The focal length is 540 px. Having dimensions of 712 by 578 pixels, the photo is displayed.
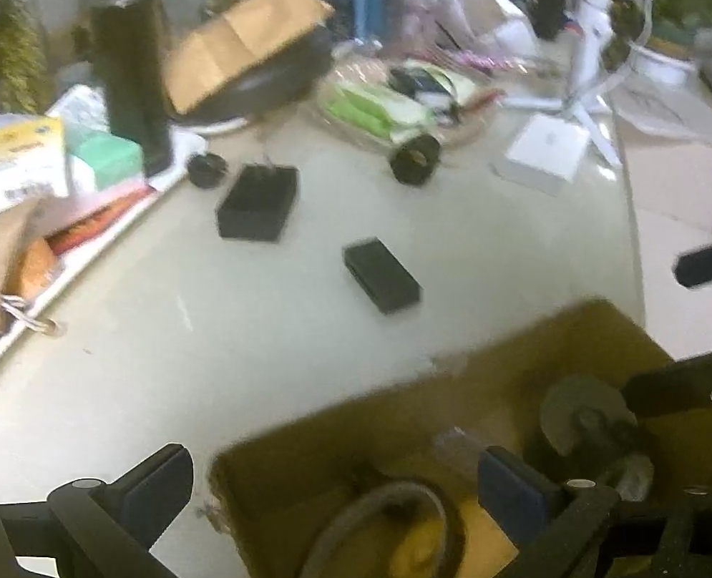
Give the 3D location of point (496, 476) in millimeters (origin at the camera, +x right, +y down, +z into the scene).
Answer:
(36, 47, 125)

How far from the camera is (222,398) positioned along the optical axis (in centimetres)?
32.6

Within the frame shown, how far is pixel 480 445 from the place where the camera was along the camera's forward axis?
0.952 feet

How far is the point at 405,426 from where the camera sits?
0.872 feet

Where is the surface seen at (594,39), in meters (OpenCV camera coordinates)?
(0.302, -0.320, 0.573)

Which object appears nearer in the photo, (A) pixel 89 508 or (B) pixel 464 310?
(A) pixel 89 508

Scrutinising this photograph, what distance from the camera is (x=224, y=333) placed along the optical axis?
1.207 ft

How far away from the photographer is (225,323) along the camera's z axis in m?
0.374

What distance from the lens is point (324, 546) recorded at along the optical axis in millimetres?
239

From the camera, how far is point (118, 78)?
44.5 cm

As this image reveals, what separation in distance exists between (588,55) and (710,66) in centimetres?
147.4

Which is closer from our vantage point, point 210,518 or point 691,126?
point 210,518

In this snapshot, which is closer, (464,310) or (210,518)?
(210,518)

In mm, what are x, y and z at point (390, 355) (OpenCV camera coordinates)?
(23, 45, 358)

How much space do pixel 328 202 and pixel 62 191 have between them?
23.9cm

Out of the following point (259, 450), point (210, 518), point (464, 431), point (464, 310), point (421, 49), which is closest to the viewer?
point (259, 450)

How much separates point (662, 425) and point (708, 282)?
0.084 metres

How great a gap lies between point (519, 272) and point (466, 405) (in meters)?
0.179

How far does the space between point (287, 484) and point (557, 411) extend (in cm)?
14.7

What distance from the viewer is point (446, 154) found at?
57.0 cm

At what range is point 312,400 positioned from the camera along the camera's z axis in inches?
12.91

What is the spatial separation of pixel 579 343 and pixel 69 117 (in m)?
0.504

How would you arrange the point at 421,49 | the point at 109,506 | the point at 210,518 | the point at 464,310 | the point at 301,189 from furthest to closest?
the point at 421,49 → the point at 301,189 → the point at 464,310 → the point at 210,518 → the point at 109,506
